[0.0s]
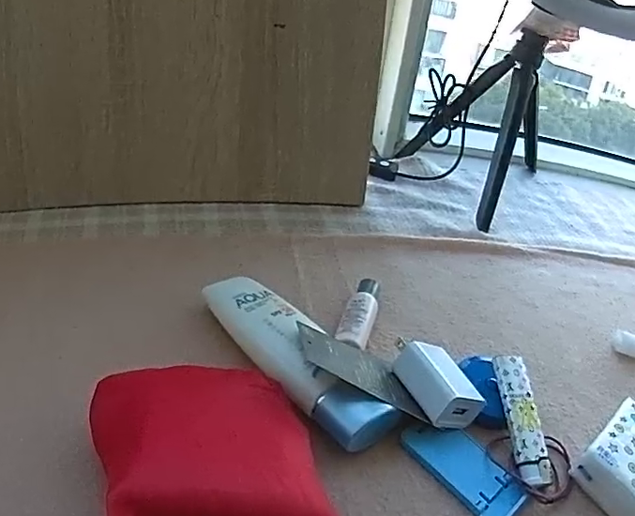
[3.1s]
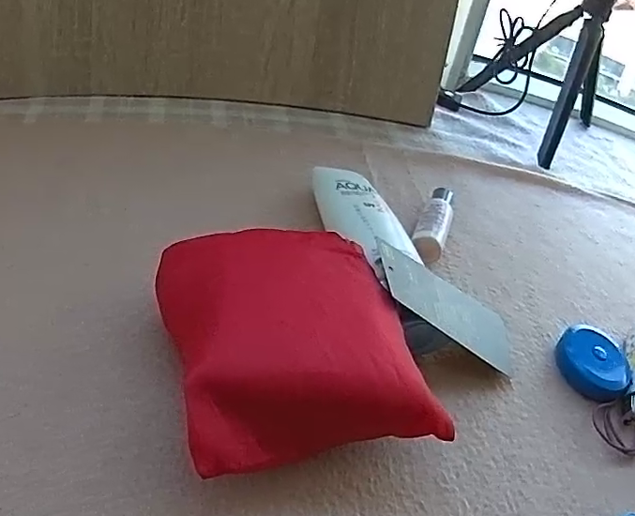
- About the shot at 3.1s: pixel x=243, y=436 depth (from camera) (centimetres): 20.1
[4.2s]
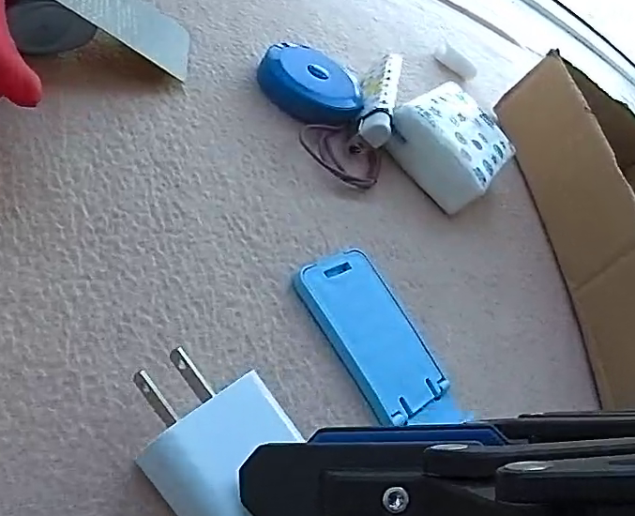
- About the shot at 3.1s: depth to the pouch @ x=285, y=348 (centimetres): 21.5
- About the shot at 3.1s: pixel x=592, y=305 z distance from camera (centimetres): 37.0
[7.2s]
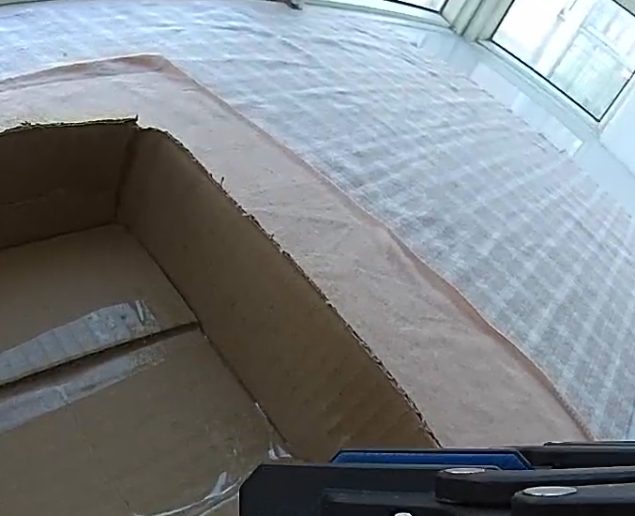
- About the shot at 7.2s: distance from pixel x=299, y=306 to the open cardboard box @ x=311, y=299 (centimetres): 0.7
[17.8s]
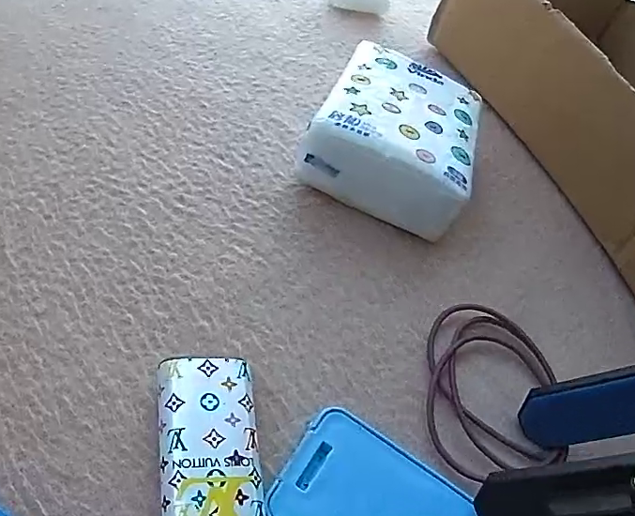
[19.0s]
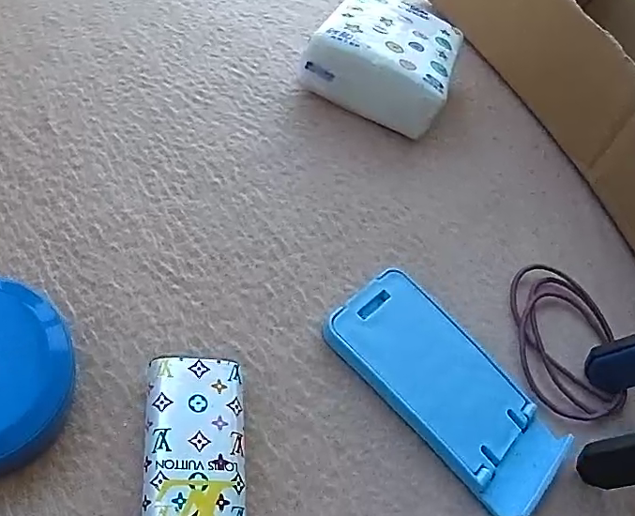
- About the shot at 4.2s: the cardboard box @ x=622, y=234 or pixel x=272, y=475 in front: pixel x=272, y=475
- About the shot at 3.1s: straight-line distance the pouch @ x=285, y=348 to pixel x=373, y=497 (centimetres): 7.6
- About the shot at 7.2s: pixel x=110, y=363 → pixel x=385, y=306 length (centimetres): 18.3
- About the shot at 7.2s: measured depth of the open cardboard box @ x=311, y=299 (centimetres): 23.4
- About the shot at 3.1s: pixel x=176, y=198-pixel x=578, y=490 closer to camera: pixel x=578, y=490
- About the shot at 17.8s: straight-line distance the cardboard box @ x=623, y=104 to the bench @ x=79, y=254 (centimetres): 20.6
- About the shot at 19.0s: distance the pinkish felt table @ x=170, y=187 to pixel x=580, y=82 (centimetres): 19.3
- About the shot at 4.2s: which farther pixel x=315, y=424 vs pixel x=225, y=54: pixel x=225, y=54
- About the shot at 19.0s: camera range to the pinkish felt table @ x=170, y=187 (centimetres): 17.8
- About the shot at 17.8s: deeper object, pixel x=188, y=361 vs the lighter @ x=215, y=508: pixel x=188, y=361
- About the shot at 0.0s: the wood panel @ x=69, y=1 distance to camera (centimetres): 38.6
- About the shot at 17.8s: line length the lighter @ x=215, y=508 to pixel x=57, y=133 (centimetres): 14.1
